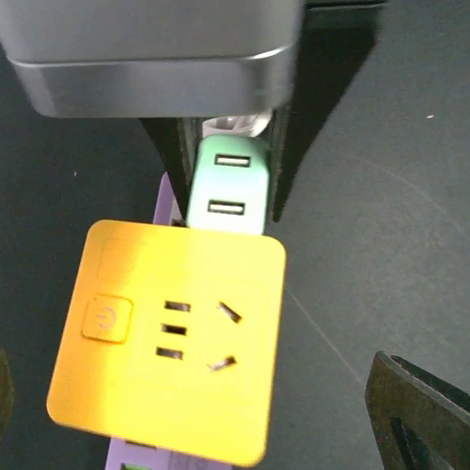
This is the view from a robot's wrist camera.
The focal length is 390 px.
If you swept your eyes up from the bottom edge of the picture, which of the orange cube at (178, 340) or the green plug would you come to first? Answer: the orange cube
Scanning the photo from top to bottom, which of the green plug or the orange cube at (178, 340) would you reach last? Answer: the orange cube
